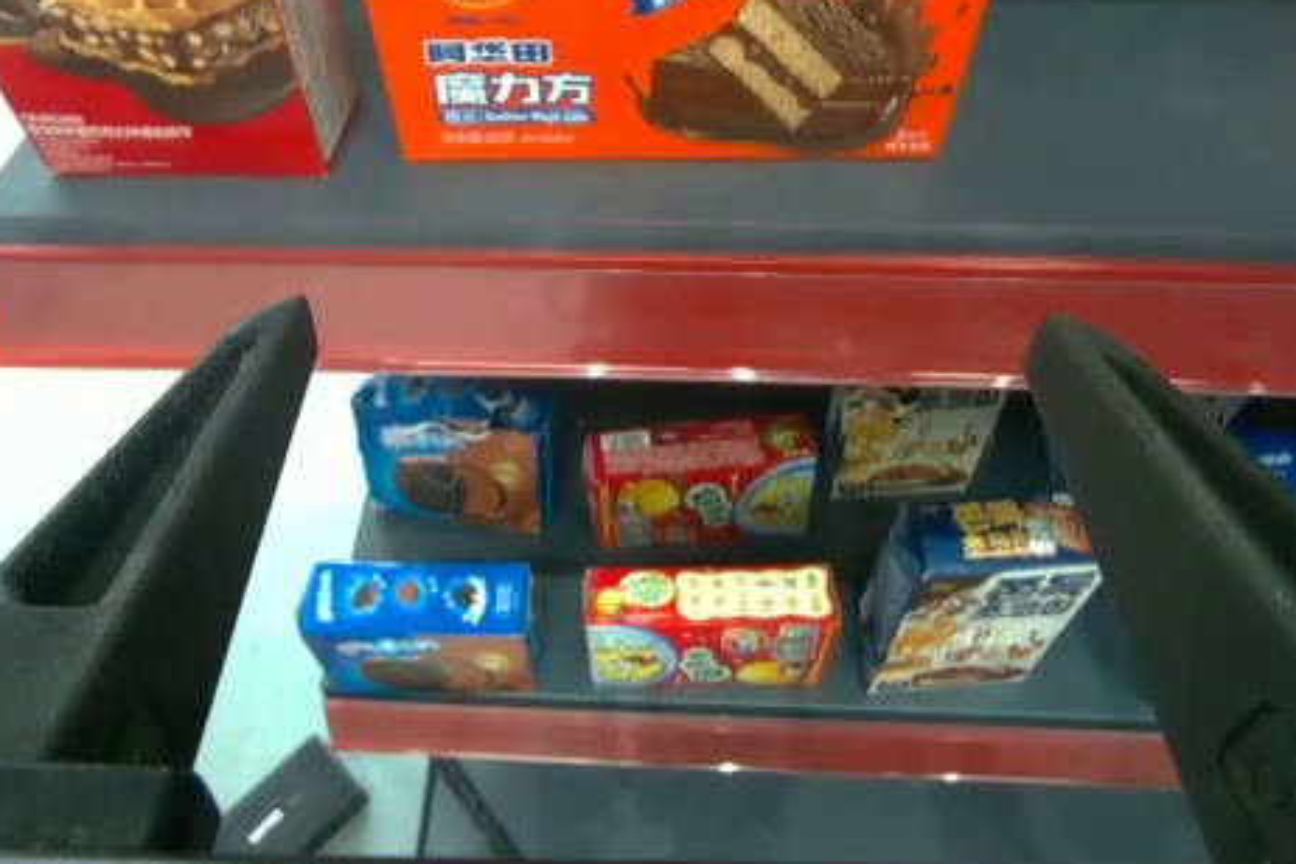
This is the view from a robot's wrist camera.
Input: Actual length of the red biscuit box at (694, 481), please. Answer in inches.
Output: I make the red biscuit box at (694, 481) about 5.5 inches.
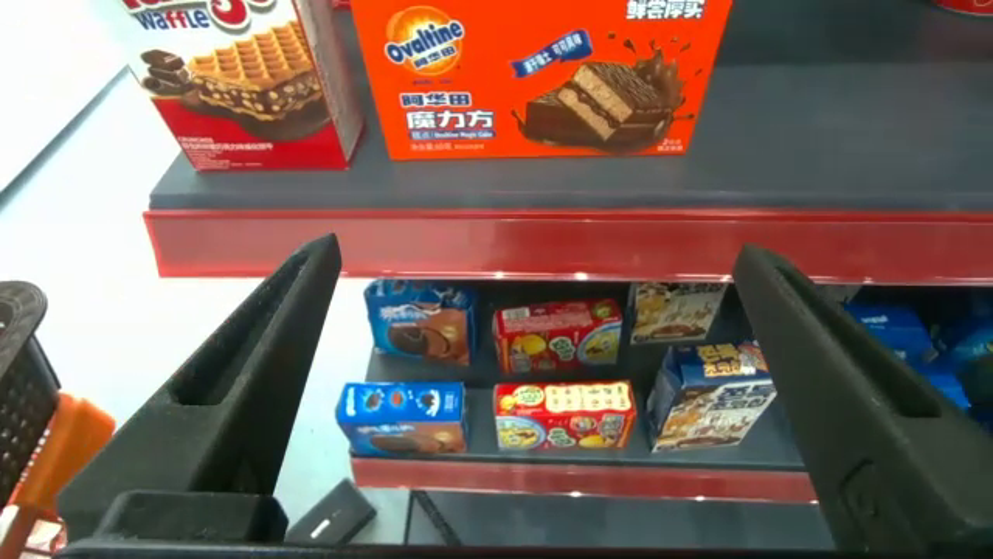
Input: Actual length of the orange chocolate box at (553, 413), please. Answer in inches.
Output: I make the orange chocolate box at (553, 413) about 5.8 inches.
